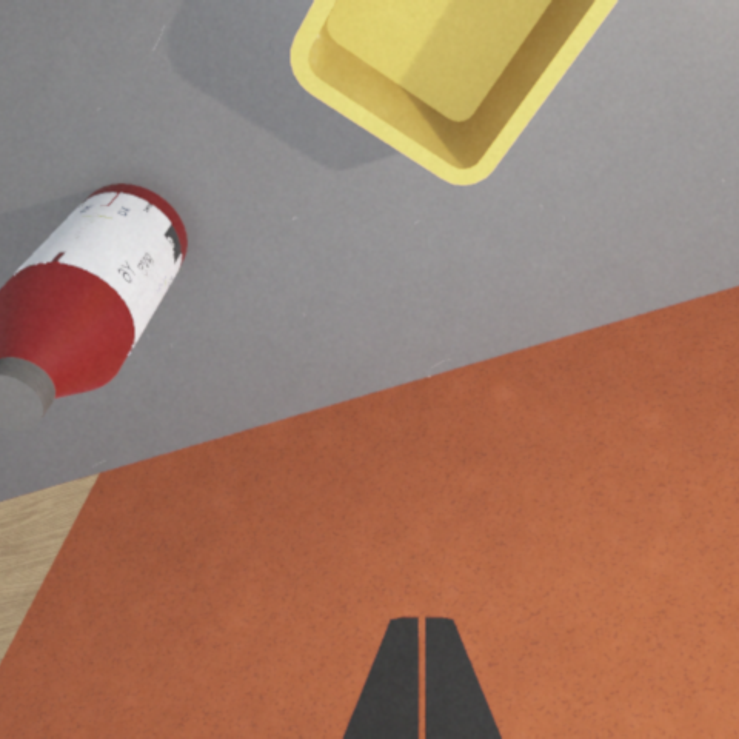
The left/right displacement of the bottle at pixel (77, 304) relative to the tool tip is 16cm left.
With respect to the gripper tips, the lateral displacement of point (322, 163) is 6cm left.
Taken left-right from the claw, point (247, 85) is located 9cm left.
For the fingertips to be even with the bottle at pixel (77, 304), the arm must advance 24cm.
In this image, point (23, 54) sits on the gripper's left.
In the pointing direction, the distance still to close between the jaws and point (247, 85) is 36cm.
